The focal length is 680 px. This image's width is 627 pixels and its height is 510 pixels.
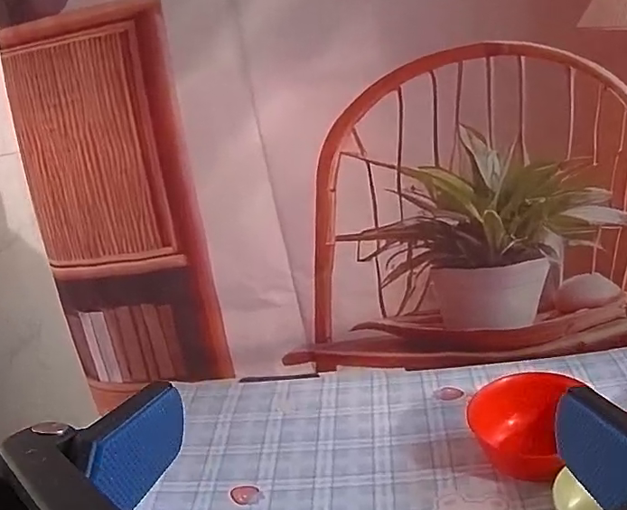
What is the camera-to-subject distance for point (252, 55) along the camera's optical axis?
67.6 cm

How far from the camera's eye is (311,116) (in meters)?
0.701

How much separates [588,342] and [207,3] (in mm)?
607

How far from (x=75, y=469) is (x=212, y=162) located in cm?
65.5

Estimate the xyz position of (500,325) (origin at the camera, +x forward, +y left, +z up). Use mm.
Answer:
(791, -225, -85)

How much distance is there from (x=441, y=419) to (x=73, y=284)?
465 millimetres

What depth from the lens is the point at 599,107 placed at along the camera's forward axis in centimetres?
67.9

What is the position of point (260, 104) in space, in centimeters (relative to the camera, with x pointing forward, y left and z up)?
(69.8, 5.7, 15.7)

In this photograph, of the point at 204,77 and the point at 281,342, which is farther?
the point at 281,342

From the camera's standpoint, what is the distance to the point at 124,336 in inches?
32.17

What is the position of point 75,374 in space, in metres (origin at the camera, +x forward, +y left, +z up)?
(1.310, 0.489, -0.245)

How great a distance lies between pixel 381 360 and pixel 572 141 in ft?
1.136

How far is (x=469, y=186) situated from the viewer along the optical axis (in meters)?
0.725

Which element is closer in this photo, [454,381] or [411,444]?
[411,444]

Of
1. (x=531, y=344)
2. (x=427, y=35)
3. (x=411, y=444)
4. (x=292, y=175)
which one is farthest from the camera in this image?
(x=531, y=344)

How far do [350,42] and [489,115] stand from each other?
0.166 m

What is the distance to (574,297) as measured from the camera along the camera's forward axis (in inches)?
30.73

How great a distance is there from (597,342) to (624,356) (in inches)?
5.66

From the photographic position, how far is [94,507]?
78 mm

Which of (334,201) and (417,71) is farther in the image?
(334,201)

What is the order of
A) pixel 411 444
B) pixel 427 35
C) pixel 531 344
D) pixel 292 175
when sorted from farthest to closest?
pixel 531 344 → pixel 292 175 → pixel 427 35 → pixel 411 444

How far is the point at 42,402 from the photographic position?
1350 mm

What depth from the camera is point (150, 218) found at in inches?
29.67
